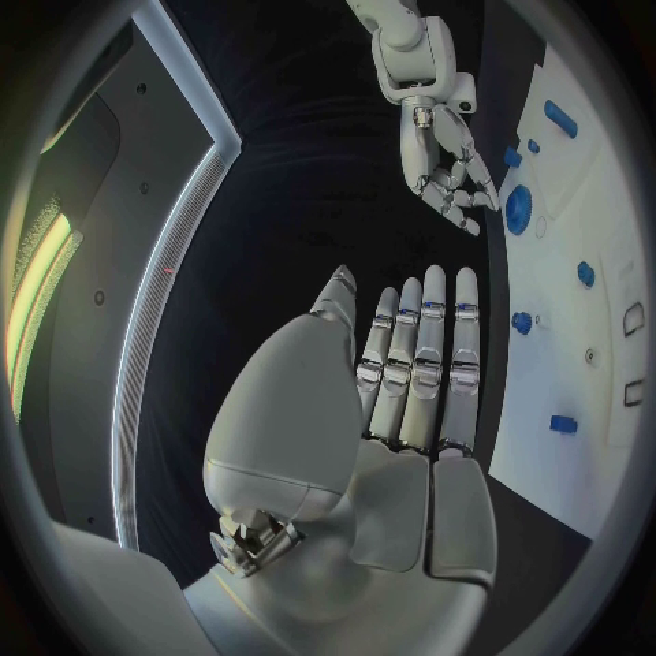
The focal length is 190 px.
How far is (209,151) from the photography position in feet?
3.282

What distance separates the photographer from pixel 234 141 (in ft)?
3.717

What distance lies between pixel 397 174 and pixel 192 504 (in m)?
1.678

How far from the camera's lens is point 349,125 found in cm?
80.6

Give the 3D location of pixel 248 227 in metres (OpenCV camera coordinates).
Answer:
(-0.451, -0.442, 0.897)

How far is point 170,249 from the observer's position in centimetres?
100.5

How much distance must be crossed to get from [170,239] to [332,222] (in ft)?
3.962

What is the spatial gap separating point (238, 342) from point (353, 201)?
2.271ft

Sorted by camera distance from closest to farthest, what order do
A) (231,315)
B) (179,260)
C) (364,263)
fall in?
(364,263), (231,315), (179,260)

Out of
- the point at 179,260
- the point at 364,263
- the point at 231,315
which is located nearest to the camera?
the point at 364,263

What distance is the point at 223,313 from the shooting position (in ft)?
2.691

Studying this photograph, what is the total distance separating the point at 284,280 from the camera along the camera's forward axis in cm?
73.8

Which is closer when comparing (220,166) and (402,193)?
(402,193)

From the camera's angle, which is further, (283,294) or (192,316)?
(192,316)

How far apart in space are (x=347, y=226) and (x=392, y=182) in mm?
266

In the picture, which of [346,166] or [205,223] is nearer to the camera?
[346,166]

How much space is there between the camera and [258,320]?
2.433ft

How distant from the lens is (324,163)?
0.824 metres

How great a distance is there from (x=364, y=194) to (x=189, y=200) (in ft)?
4.158

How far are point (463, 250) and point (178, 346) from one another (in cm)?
148.2

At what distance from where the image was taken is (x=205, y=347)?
0.819 metres

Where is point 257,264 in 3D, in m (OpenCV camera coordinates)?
(-0.342, -0.241, 0.809)

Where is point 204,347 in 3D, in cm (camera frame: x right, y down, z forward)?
(-64.8, 7.7, 82.2)
